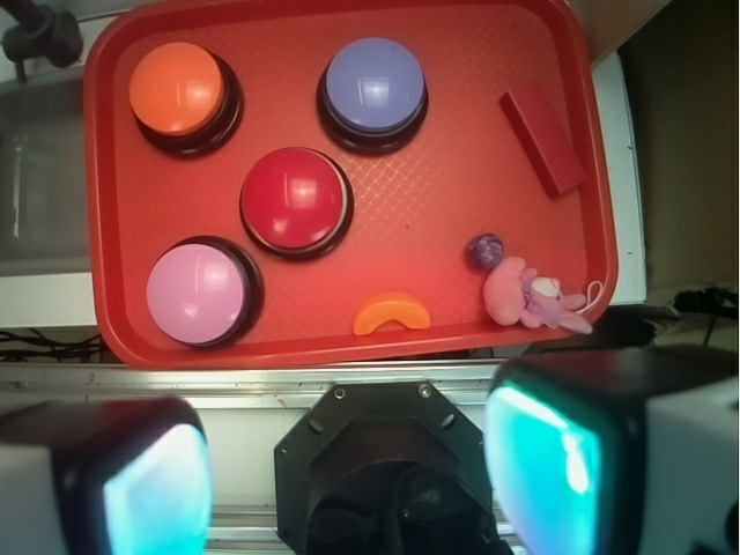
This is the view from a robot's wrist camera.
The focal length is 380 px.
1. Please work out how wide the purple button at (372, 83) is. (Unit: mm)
75
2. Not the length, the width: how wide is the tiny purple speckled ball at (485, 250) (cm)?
2.6
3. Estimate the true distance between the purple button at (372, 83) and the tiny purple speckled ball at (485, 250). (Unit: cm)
14.5
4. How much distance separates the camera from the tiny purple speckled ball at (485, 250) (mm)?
278
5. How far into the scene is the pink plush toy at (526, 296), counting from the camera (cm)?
27.6
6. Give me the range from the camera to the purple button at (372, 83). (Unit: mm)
269
